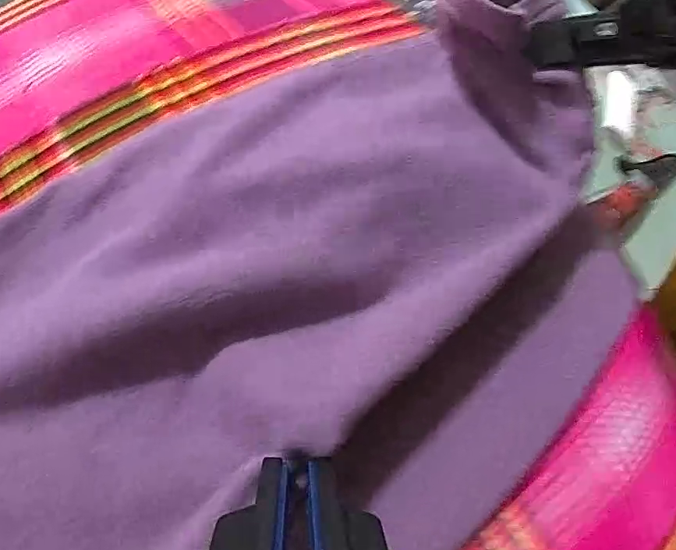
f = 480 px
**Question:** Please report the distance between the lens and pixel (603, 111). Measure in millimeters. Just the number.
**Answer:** 447

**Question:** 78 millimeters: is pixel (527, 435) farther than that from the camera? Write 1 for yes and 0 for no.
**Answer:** 1

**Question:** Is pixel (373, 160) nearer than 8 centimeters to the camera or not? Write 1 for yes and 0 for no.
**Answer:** 0

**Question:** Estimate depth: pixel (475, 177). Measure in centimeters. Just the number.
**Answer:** 18.1

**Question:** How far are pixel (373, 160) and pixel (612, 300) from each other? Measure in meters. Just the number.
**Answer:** 0.124

